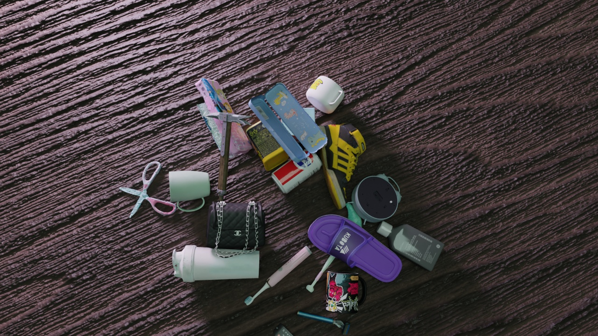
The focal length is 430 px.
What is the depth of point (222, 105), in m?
1.159
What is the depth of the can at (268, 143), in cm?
115.6
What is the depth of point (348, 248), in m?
1.074
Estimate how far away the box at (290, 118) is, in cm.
111.6
